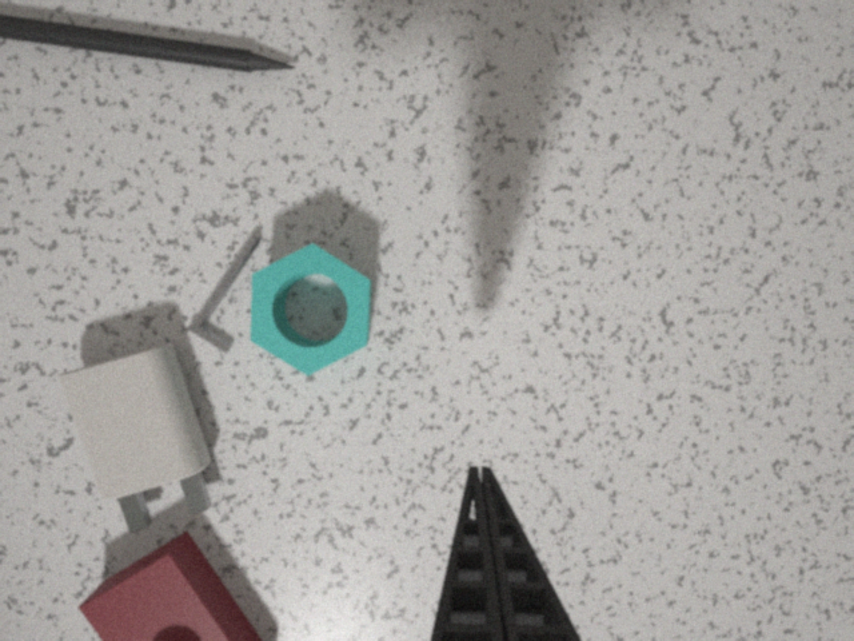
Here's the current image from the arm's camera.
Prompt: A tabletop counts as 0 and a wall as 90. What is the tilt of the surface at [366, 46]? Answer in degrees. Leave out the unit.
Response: 0

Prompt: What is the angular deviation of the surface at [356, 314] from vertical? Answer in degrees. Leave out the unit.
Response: 90

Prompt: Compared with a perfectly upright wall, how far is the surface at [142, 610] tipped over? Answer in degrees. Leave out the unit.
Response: 90

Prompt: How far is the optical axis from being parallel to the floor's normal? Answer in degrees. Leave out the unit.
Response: 6

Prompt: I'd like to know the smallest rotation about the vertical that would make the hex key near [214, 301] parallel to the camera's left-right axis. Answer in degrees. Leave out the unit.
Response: 56

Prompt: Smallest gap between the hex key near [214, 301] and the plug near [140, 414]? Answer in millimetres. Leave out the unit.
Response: 7

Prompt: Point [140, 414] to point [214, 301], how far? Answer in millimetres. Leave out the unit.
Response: 45

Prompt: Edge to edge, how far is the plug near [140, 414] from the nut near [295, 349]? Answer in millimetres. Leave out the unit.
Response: 31

